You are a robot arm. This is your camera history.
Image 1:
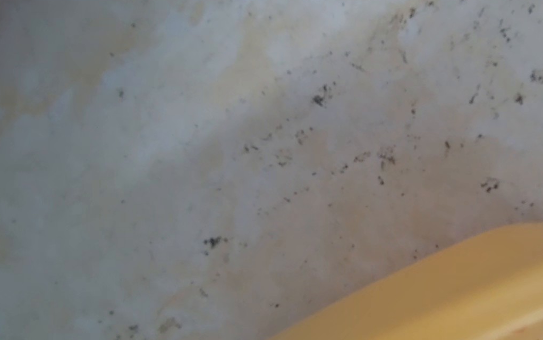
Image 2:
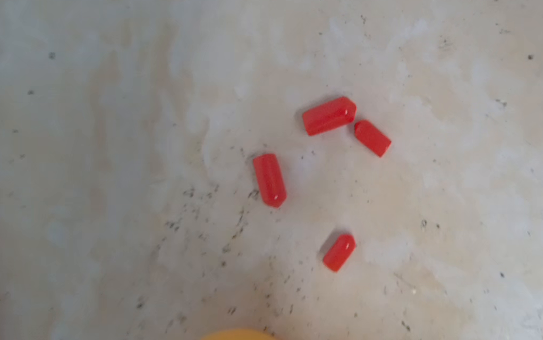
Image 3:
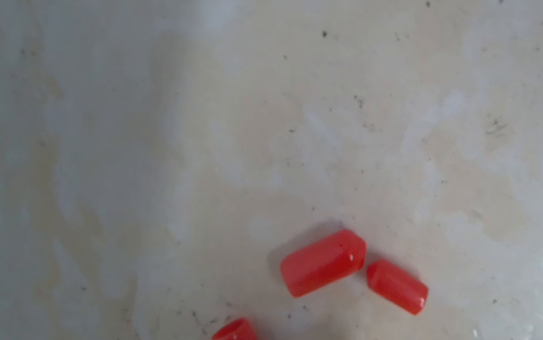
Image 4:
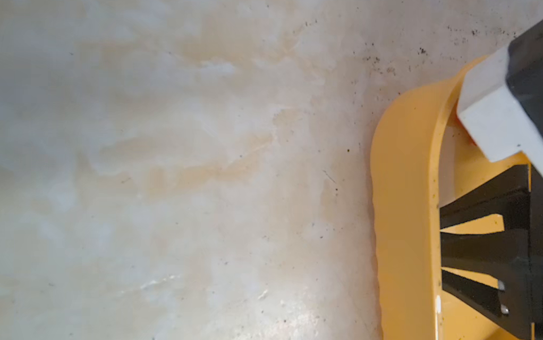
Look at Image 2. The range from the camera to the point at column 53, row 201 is twenty-one centimetres.
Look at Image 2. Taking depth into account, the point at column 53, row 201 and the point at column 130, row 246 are five centimetres apart.
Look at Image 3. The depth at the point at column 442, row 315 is nine centimetres.
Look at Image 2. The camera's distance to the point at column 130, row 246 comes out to twenty centimetres.
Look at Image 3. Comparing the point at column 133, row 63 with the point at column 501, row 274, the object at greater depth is the point at column 133, row 63.
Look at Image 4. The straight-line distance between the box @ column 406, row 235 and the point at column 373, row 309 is seven centimetres.
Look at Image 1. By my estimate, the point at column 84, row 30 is twelve centimetres from the camera.
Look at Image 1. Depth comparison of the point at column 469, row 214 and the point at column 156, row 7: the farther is the point at column 156, row 7.
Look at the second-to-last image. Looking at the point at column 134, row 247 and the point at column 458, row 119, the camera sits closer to the point at column 458, row 119.
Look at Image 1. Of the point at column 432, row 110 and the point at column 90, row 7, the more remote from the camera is the point at column 90, row 7.
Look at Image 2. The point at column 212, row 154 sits eighteen centimetres from the camera.
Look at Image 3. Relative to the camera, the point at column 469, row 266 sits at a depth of nine centimetres.
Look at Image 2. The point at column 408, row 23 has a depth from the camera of fourteen centimetres.
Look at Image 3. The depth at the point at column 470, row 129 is nine centimetres.
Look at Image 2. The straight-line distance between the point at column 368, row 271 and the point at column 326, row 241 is two centimetres.
